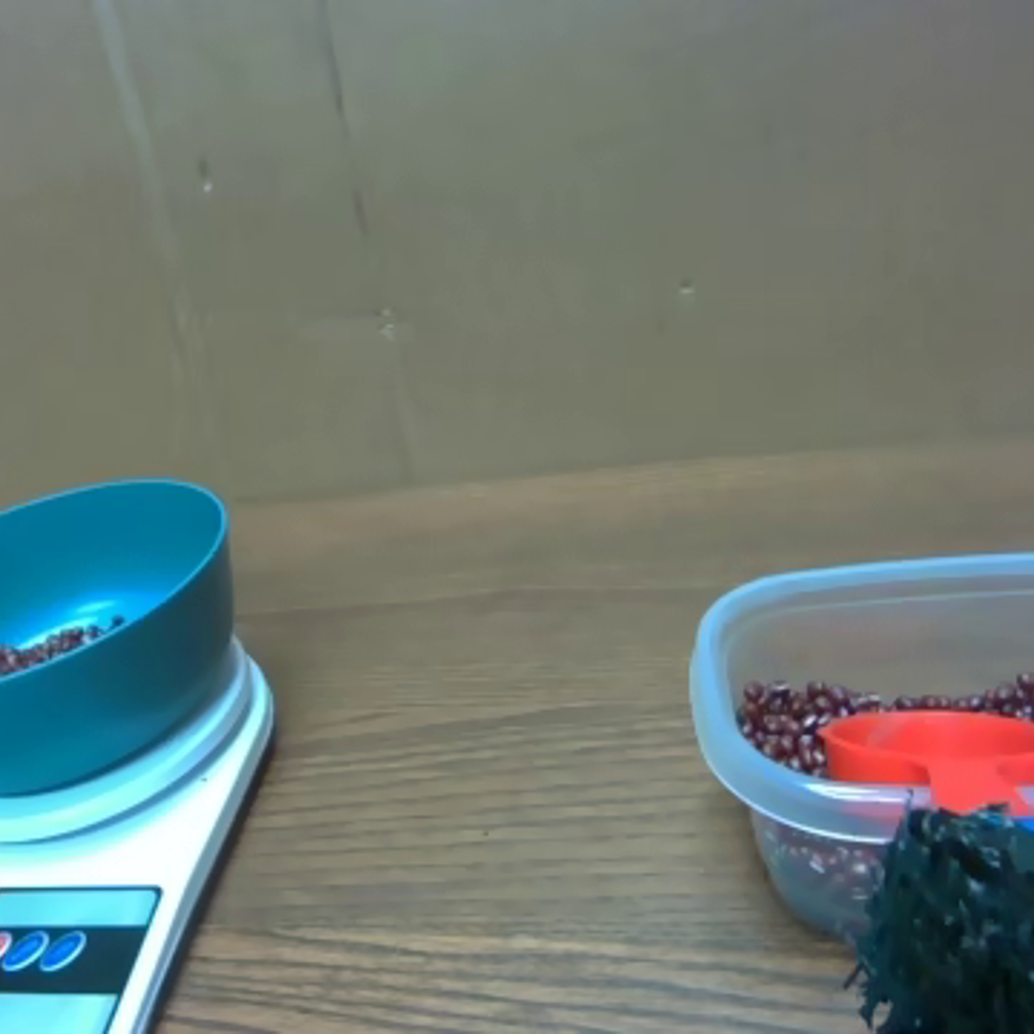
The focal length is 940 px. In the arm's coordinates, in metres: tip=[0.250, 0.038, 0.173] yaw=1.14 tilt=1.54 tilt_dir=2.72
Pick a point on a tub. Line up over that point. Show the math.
Tub: pixel (834, 639)
Going straight down, the gripper lands: below the image
Offset right in the image ≈ 0.118 m
Offset up in the image ≈ 0.212 m
Image right, in the arm's axes = (cos(yaw), sin(yaw)) = (cos(1.14), sin(1.14)) = (0.418, 0.909)
Image up, in the arm's axes = (-sin(yaw), cos(yaw)) = (-0.909, 0.418)
Move = offset right × image right + offset up × image up = 0.118 × (0.418, 0.909) + 0.212 × (-0.909, 0.418) = (-0.143, 0.196) m
Goal = tip + move = (0.250, 0.038) + (-0.143, 0.196) = (0.107, 0.234) m
Length of the move = √((-0.143)² + 0.196²) = 0.243 m
Lined up already (within 0.02 m)? 0.243 ≥ 0.02, so no
